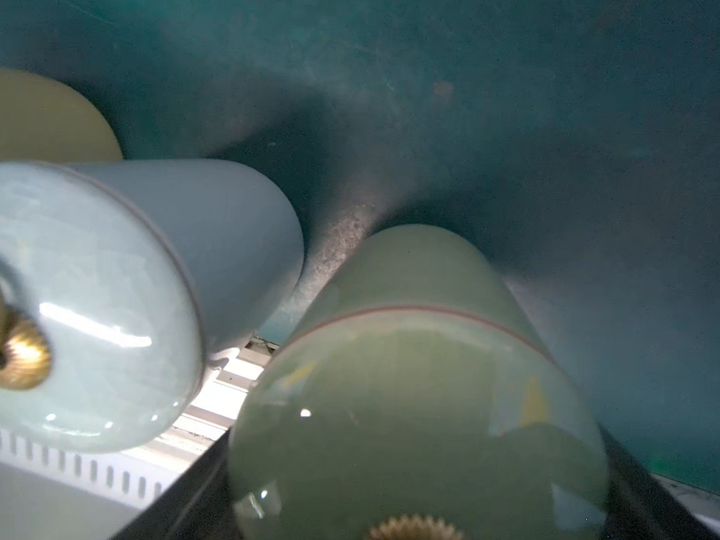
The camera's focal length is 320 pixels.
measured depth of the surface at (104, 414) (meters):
0.095
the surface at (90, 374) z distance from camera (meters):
0.091
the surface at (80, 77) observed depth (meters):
0.171
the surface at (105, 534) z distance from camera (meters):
0.257
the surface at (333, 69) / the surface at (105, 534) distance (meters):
0.322
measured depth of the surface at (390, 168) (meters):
0.156
